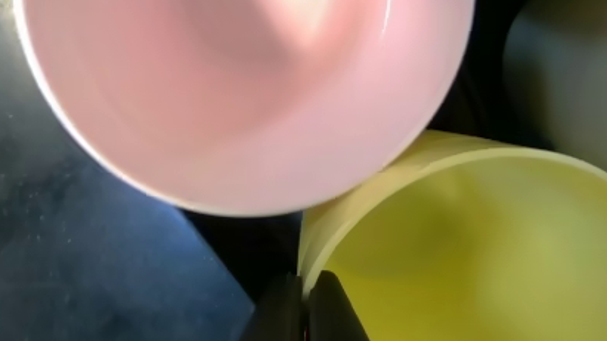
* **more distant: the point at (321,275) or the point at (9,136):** the point at (9,136)
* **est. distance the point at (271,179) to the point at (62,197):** 12.1 cm
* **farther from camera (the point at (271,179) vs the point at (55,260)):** the point at (55,260)
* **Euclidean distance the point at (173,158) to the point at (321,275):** 3.7 cm
